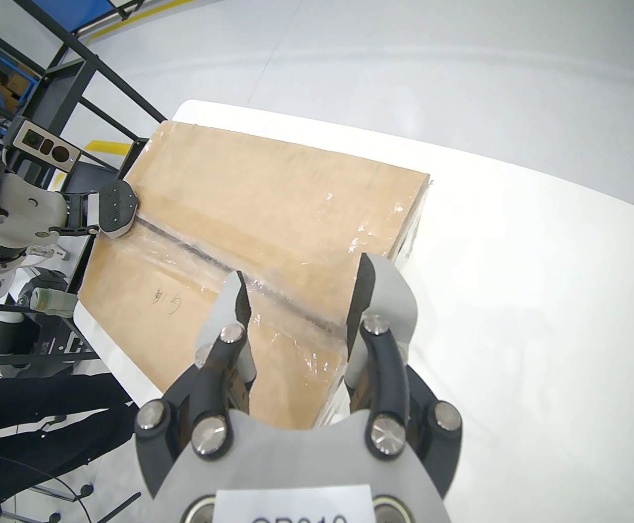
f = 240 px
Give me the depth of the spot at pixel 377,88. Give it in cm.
It's roughly 112.2 cm from the lens.
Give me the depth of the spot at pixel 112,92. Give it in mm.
I'd say 1882 mm.
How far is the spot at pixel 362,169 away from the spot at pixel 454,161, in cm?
Straight line: 21.1 cm.
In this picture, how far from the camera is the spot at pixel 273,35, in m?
Its depth is about 1.459 m.
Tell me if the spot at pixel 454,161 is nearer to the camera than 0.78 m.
yes
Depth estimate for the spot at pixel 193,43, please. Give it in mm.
Looks like 1723 mm.
